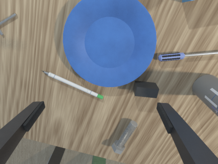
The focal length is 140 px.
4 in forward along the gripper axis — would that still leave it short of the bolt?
yep
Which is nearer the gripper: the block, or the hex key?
block
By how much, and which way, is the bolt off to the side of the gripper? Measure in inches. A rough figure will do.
right: 2
